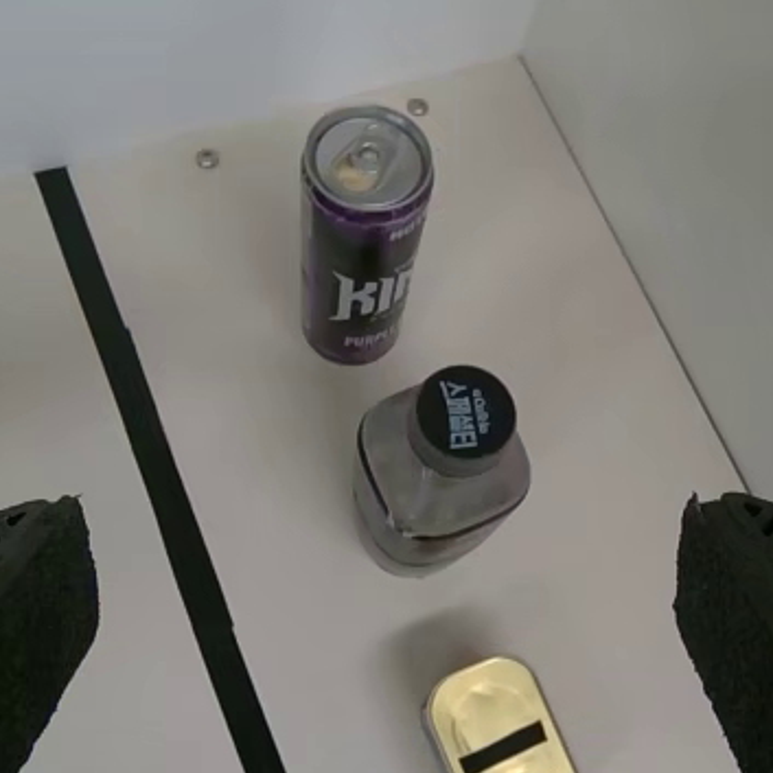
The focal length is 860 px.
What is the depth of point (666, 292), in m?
0.523
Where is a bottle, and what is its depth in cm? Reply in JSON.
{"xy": [439, 465], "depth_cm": 32.2}
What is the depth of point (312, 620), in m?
0.449
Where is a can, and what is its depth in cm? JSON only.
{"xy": [366, 160], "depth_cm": 36.4}
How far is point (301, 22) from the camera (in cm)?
48.5
